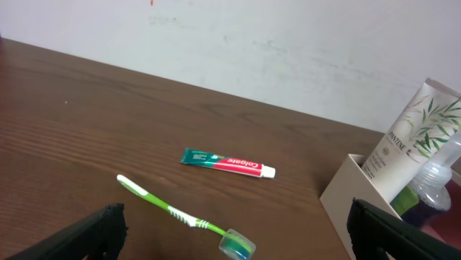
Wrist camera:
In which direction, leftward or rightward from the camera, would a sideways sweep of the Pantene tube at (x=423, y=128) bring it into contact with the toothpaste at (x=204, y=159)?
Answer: Leftward.
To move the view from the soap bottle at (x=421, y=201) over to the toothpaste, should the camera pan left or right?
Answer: Left.
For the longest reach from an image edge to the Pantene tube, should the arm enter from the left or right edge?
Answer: Left.
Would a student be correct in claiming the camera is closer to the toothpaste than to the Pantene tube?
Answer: No.
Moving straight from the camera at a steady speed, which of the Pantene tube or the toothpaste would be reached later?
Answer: The toothpaste.
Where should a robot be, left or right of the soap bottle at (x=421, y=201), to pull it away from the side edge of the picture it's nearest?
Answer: Left.
